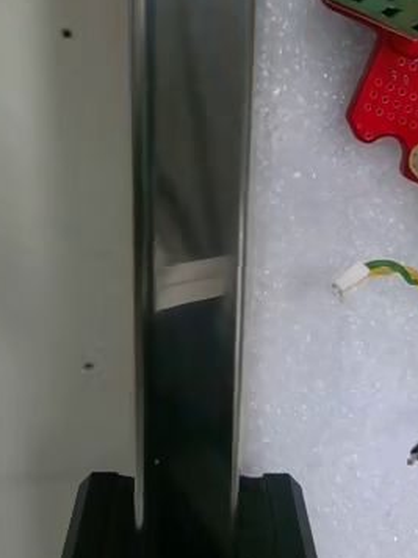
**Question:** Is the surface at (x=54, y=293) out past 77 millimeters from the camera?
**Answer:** yes

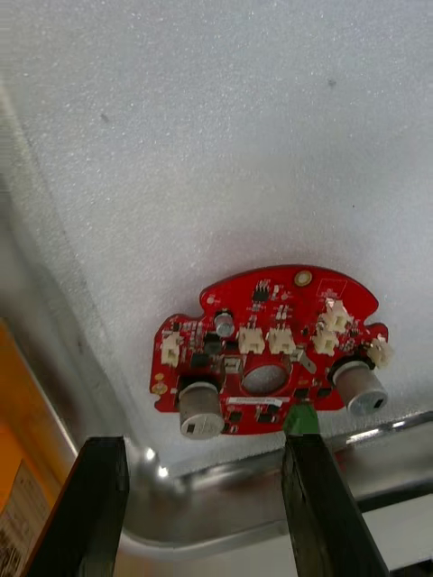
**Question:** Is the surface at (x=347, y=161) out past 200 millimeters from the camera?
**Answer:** no

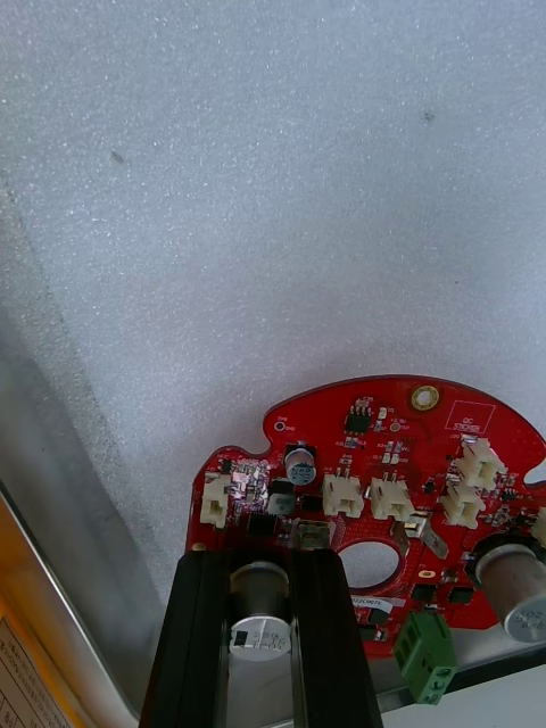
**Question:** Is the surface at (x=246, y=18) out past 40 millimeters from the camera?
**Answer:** yes

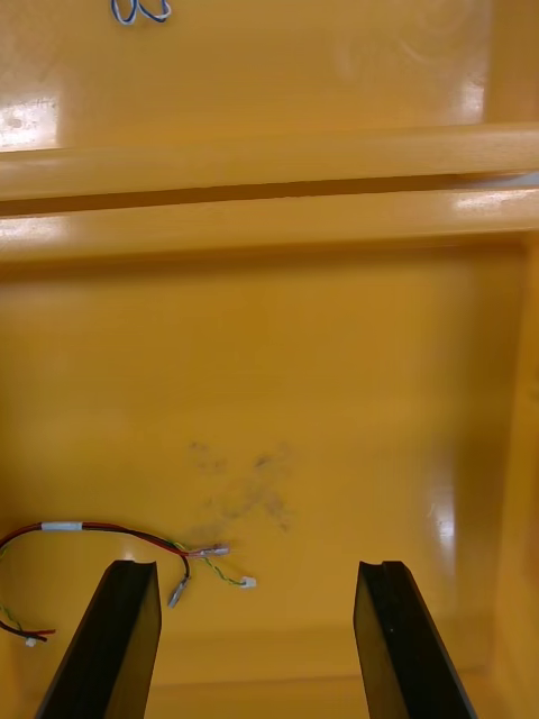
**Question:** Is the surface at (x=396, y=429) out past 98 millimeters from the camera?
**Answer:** yes

